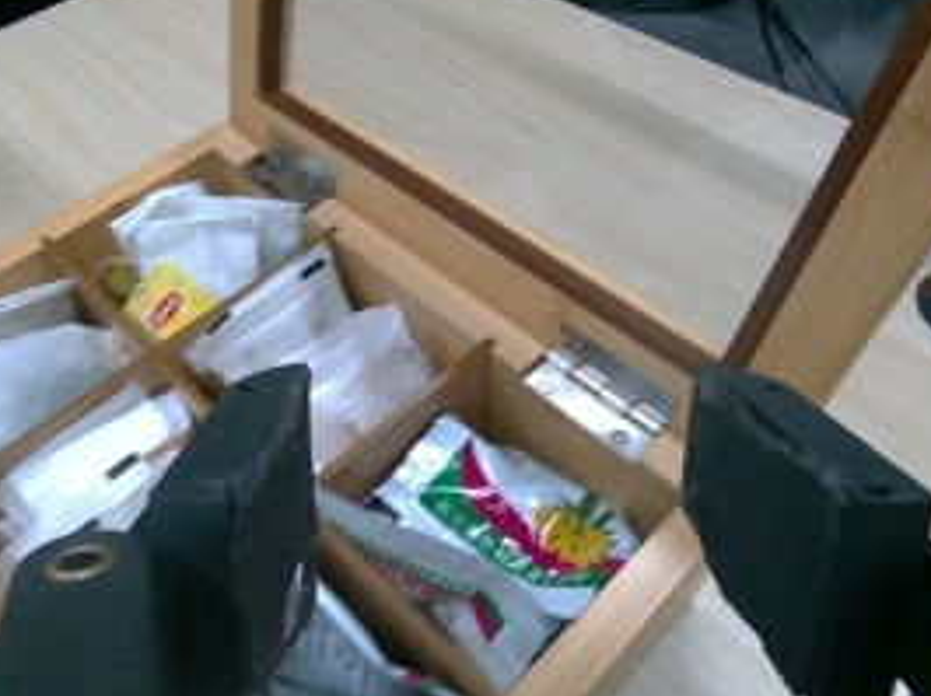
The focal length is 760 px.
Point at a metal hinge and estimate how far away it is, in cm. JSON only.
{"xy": [610, 400], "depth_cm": 20.4}
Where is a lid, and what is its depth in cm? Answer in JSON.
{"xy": [736, 225], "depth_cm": 17.7}
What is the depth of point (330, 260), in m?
0.246
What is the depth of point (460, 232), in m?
0.227
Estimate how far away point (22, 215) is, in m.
0.380
